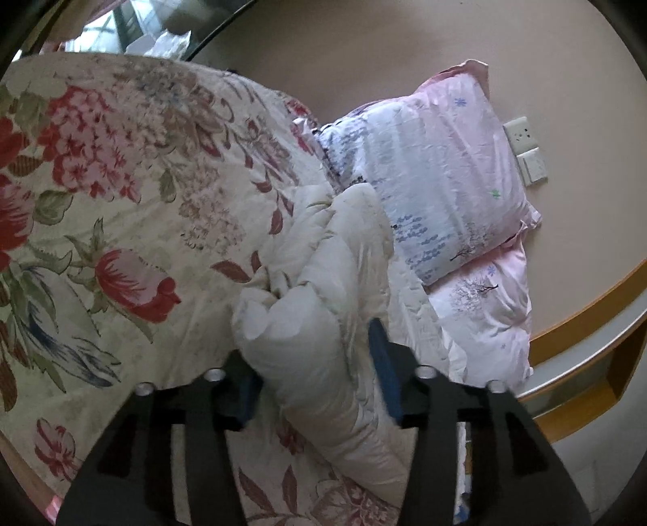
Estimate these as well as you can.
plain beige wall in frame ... Y
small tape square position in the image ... not found
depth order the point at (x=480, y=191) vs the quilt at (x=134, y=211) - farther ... the point at (x=480, y=191)
